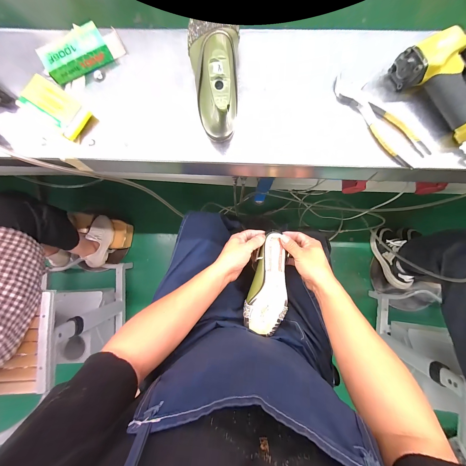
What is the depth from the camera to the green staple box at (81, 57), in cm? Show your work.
Opposite edges: (44, 68), (116, 32)
Real size across the view ≈ 13.8 cm
Size in the image = √((116 − 44)² + (68 − 32)²) = 80 px
Focal length ≈ 200 px
Distance = focal length × real size / size in the image = 200 × 13.8 / 80 = 34.5 cm
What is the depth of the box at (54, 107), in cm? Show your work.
Opposite edges: (25, 86), (84, 127)
Real size across the view ≈ 12.3 cm
Size in the image = √((84 − 25)² + (127 − 86)²) = 72 px
Distance = focal length × real size / size in the image = 200 × 12.3 / 72 = 34.2 cm
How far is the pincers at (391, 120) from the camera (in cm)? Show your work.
Opposite edges: (339, 74), (423, 158)
Real size across the view ≈ 19.7 cm
Size in the image = √((423 − 339)² + (158 − 74)²) = 119 px
Distance = focal length × real size / size in the image = 200 × 19.7 / 119 = 33.1 cm
